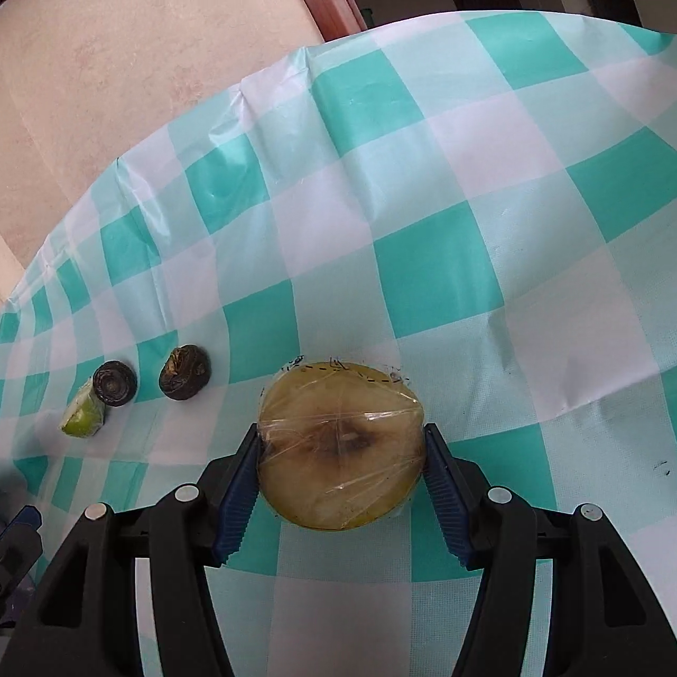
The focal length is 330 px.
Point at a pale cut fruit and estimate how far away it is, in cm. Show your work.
Position in the image: (340, 428)
Edges: (265, 445), (423, 446)
Apparent size = √((423 − 265)² + (446 − 445)²) = 158 px
Real size ≈ 5.4 cm
Depth = focal length × real size / apparent size = 330 × 5.4 / 158 = 11.3 cm
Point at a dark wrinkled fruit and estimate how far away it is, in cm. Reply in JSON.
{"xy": [187, 370], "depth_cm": 20.0}
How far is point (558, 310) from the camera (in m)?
0.11
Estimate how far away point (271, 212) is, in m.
0.20
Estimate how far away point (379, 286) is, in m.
0.17
